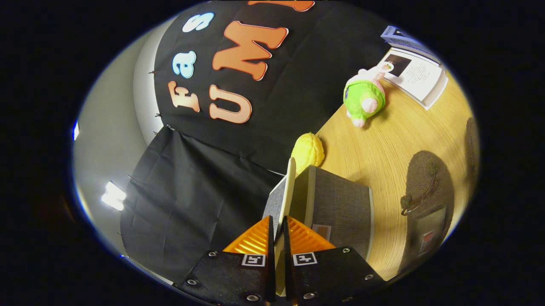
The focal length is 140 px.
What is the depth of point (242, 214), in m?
0.869
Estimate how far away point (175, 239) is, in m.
0.662
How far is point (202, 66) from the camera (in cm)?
53.7
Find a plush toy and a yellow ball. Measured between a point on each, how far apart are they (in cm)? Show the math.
Plush toy: pixel (364, 99), depth ≈ 23.0 cm
Yellow ball: pixel (307, 153), depth ≈ 47.4 cm
Difference in the image plane ≈ 15.0 cm
Depth difference = 47.4 − 23.0 = 24.4 cm
Straight-line distance = √(difference in the image plane² + depth difference²) = √(15.0² + 24.4²) = 28.6 cm
